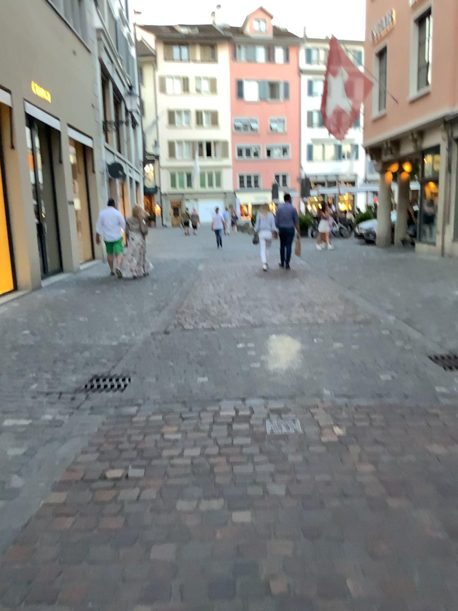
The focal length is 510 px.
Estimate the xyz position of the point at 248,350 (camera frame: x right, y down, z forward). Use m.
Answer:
(0.19, 0.49, 4.82)

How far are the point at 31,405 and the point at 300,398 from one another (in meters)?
1.98

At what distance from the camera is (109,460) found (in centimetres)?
281

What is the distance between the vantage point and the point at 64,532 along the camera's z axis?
7.15 feet

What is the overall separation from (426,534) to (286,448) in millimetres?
939

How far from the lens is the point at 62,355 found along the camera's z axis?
16.3 feet

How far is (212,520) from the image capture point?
2.19 metres

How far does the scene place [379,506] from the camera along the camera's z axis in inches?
88.7

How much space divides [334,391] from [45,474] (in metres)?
2.07

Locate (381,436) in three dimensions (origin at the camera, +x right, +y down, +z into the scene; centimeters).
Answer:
(90, 81, 296)

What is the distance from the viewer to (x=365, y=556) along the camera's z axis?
1.92 metres

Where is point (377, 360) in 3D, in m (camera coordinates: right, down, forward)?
(1.30, 0.54, 4.42)

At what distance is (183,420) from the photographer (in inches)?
132

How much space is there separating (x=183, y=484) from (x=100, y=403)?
146 centimetres

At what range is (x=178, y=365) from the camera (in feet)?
14.9

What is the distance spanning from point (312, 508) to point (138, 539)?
30.1 inches

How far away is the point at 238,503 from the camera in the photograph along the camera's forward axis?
2314 mm
